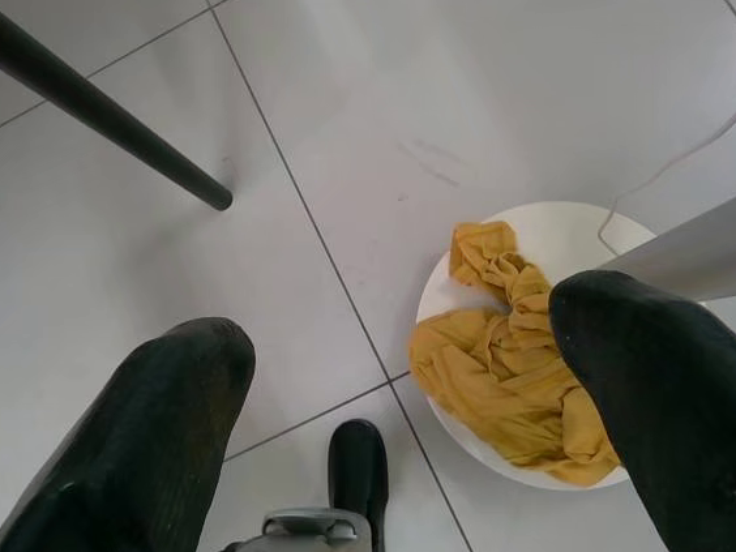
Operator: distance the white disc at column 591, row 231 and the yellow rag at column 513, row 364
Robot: 223 mm.
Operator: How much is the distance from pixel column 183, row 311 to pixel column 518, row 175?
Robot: 441 mm.
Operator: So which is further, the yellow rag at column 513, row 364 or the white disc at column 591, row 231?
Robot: The white disc.
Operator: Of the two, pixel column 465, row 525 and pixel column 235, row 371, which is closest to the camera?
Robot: Pixel column 235, row 371.
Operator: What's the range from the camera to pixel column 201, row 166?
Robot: 694 mm.
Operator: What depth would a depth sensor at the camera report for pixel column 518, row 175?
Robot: 672 mm.
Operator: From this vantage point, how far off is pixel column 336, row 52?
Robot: 718 mm.
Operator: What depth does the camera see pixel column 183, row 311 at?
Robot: 663 mm.
